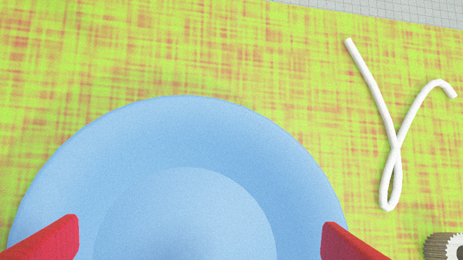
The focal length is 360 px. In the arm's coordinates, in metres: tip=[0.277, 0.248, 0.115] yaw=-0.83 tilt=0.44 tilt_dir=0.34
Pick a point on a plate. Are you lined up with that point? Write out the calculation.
Plate: pixel (187, 215)
Where the gripper would land: (170, 233)
Gap right in the picture ≈ 0.011 m
Gap up in the picture ≈ 0.013 m
Picture right, in the arm's axes = (cos(yaw), sin(yaw)) = (cos(-0.83), sin(-0.83)) = (0.675, -0.738)
Picture up, in the arm's axes = (-sin(yaw), cos(yaw)) = (0.738, 0.675)
Move = gap right * picture right + gap up * picture up = 0.011 * (0.675, -0.738) + 0.013 * (0.738, 0.675) = (0.017, 0.001) m
Goal = tip + move = (0.277, 0.248) + (0.017, 0.001) = (0.294, 0.249) m
Distance to move = sqrt(0.017^2 + 0.001^2) = 0.017 m
Lined up (within 0.02 m)? 0.017 < 0.02, so yes
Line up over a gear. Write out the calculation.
Gear: pixel (446, 256)
Where the gripper would land: (170, 233)
Gap right in the picture ≈ 0.202 m
Gap up in the picture ≈ -0.012 m
Picture right, in the arm's axes = (cos(yaw), sin(yaw)) = (cos(-0.83), sin(-0.83)) = (0.675, -0.738)
Picture up, in the arm's axes = (-sin(yaw), cos(yaw)) = (0.738, 0.675)
Move = gap right * picture right + gap up * picture up = 0.202 * (0.675, -0.738) + (-0.012) * (0.738, 0.675) = (0.127, -0.157) m
Goal = tip + move = (0.277, 0.248) + (0.127, -0.157) = (0.404, 0.091) m
Distance to move = sqrt(0.127^2 + (-0.157)^2) = 0.202 m
Lined up before moving (within 0.02 m)? 0.202 >= 0.02, so no
